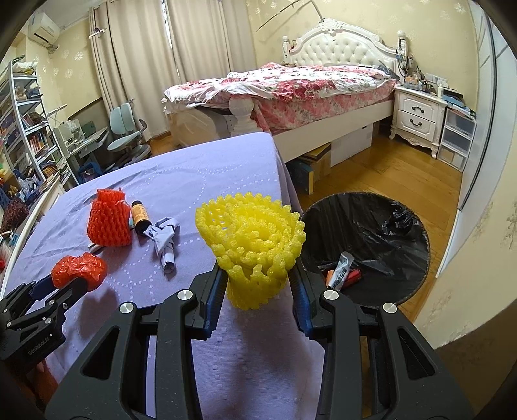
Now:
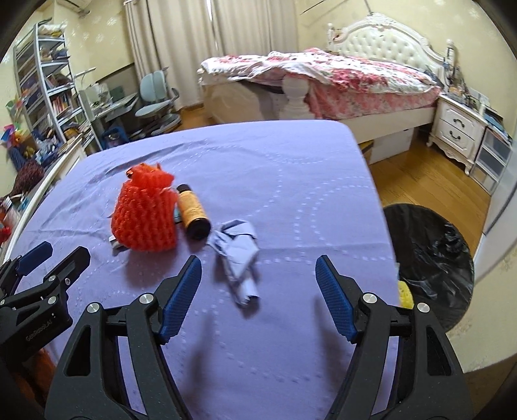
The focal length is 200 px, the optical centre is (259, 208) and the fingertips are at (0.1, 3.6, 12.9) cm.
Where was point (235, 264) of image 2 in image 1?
[159, 242]
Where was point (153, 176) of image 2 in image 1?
[110, 193]
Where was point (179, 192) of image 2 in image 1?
[131, 205]
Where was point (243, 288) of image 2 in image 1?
[164, 258]
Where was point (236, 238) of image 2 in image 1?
[163, 228]
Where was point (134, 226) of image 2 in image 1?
[100, 228]
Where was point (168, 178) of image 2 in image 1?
[120, 194]
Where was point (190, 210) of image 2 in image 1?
[137, 215]
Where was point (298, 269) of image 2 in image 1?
[204, 244]
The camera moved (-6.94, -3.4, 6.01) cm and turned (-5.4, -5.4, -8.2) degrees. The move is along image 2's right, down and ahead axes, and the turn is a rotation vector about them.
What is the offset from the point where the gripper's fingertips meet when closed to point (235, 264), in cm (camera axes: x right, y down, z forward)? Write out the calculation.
In image 1: (159, 242)
Lens distortion: too large to triangulate
Depth ≈ 13.0 cm
Right of the camera ≈ -1.6 cm
Down from the camera ≈ 3.8 cm
Offset = (right, down, depth) - fingertips = (-1.6, 3.8, 13.0) - (0.1, 3.6, 12.9) = (-1.7, 0.2, 0.1) cm
Is that point where the fingertips would close? yes
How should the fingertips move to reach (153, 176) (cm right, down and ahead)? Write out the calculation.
In image 1: (110, 193)
Lens distortion: too large to triangulate
Depth ≈ 14.0 cm
Right of the camera ≈ -8.3 cm
Down from the camera ≈ -2.5 cm
Offset = (right, down, depth) - fingertips = (-8.3, -2.5, 14.0) - (0.1, 3.6, 12.9) = (-8.4, -6.1, 1.1) cm
Is that point where the fingertips would close? no
